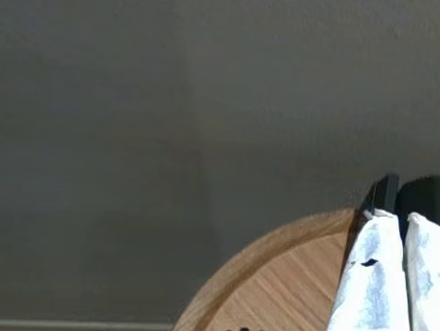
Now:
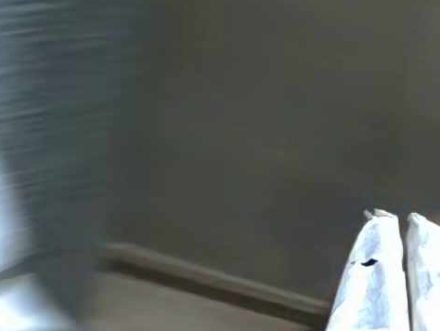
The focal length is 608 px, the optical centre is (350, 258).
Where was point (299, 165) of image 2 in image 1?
[107, 205]
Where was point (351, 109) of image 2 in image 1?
[139, 143]
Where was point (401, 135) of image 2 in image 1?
[202, 158]
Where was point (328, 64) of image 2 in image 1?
[96, 105]
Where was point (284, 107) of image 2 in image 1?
[66, 154]
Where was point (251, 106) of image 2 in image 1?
[29, 160]
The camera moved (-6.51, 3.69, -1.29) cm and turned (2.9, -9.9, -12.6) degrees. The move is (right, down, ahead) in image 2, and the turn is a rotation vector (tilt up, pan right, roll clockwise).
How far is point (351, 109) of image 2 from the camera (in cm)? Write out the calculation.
In image 1: (139, 143)
Lens distortion: small
Corrected for the turn = (139, 143) rotated by (-2.9, 9.9, 12.6) degrees = (277, 148)
Parallax in x = 277 − 351 = -74 px
Pixels from centre = 277 − 350 = -73 px
Depth = (focal length × move right − pixels from centre × move ahead) / parallax = (608 × (-6.51) − (-73) × (-1.29)) / (-74) = (-3958.08 − 94.17) / (-74) = -4052.25 / (-74) = 54.8 cm
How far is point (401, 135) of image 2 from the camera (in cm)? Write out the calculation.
In image 1: (202, 158)
Lens distortion: small
Corrected for the turn = (202, 158) rotated by (-2.9, 9.9, 12.6) degrees = (331, 174)
Parallax in x = 331 − 401 = -70 px
Pixels from centre = 331 − 350 = -19 px
Depth = (focal length × move right − pixels from centre × move ahead) / parallax = (608 × (-6.51) − (-19) × (-1.29)) / (-70) = (-3958.08 − 24.51) / (-70) = -3982.59 / (-70) = 56.9 cm
